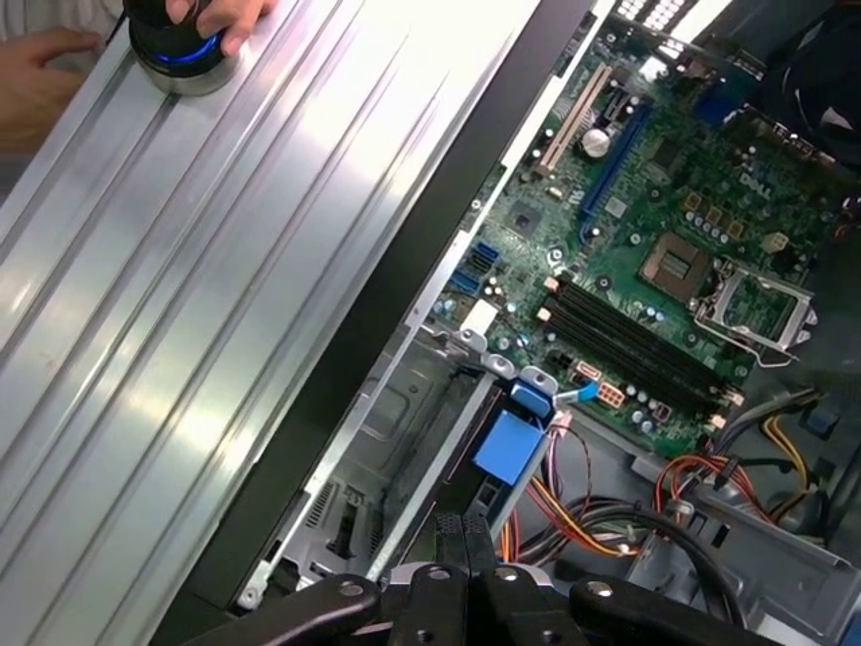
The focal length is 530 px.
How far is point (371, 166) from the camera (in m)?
0.383
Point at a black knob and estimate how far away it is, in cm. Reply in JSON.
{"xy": [175, 50], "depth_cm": 34.3}
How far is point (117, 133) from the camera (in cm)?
37.1
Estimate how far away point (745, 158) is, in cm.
37.6
